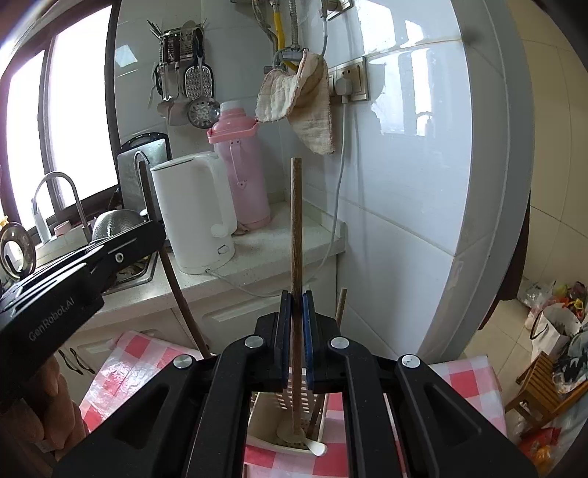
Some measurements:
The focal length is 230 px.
(1) i need the depth for the pink checked cloth at (121,371)
Use centimeters.
Solution: Approx. 32.2 centimeters.
(2) Which is the far one, point (260,247) or point (388,202)?
Solution: Point (260,247).
(3) From this vantage point, how far off is point (407,351), in centimeters?
Solution: Approx. 41.5 centimeters.
(4) How far does the camera sit from point (265,423), in centimeters?
Solution: Approx. 20.0 centimeters.
(5) Compute the depth of point (192,121) in camera coordinates. Use centimeters.
Solution: Approx. 55.7 centimeters.
(6) depth of point (374,82)
Use centimeters.
Solution: Approx. 29.7 centimeters.
(7) what is distance of point (282,72) to the camera
Use centimeters.
Solution: Approx. 41.5 centimeters.
(8) How much distance lies between point (388,202) and the pink checked cloth at (121,371), point to point, in centimeters?
Solution: Approx. 64.8 centimeters.
